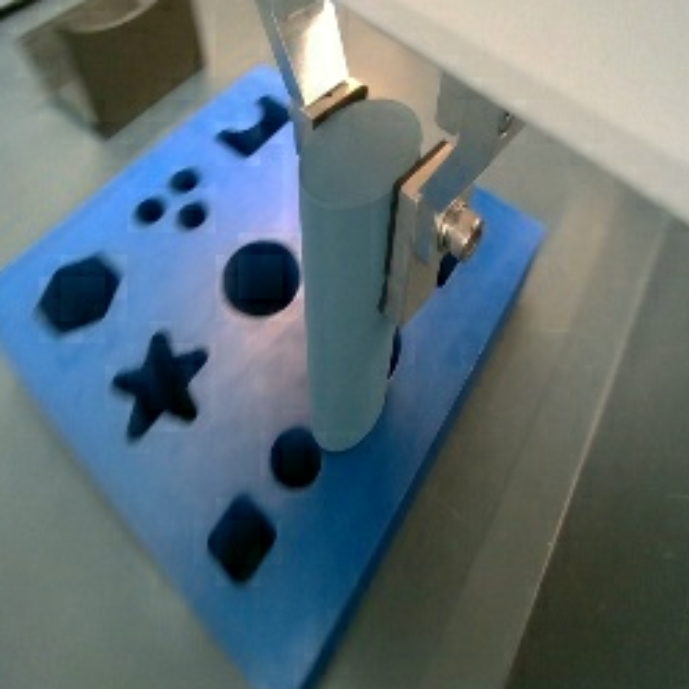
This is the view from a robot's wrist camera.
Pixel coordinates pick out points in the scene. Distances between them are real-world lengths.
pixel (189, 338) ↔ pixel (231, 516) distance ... 7.2 centimetres
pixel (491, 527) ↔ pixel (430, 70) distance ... 33.4 centimetres
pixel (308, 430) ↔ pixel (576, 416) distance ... 16.4 centimetres
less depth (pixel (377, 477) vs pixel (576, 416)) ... pixel (377, 477)
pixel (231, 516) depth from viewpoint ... 18.3 centimetres
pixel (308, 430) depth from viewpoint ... 19.4 centimetres
